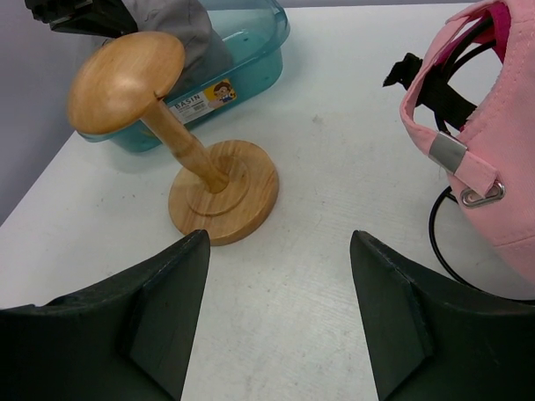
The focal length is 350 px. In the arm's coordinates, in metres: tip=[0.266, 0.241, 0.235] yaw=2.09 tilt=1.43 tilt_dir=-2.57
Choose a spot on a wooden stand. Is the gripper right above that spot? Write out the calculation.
Wooden stand: pixel (223, 192)
Going straight down, the gripper lands at: (355, 328)
Offset right in the picture ≈ -0.146 m
Offset up in the picture ≈ 0.168 m
Picture right, in the arm's axes = (cos(yaw), sin(yaw)) = (cos(2.09), sin(2.09)) = (-0.496, 0.868)
Picture up, in the arm's axes = (-sin(yaw), cos(yaw)) = (-0.868, -0.496)
Move = offset right × picture right + offset up × picture up = -0.146 × (-0.496, 0.868) + 0.168 × (-0.868, -0.496) = (-0.073, -0.210) m
New position = tip + move = (0.266, 0.241) + (-0.073, -0.210) = (0.193, 0.031) m
Distance to move = √((-0.073)² + (-0.210)²) = 0.222 m
Lined up (within 0.02 m)? 0.222 ≥ 0.02, so no
